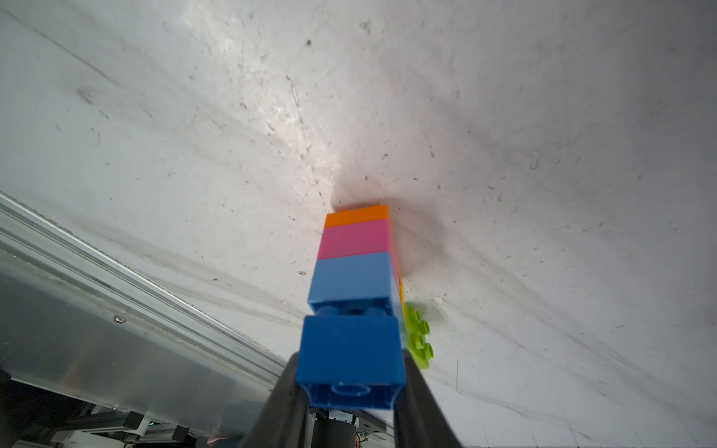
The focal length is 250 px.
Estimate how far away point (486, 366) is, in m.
0.259
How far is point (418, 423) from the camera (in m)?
0.063
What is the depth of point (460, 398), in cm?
31.0
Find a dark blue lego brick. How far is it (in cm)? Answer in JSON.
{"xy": [349, 374], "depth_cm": 7.0}
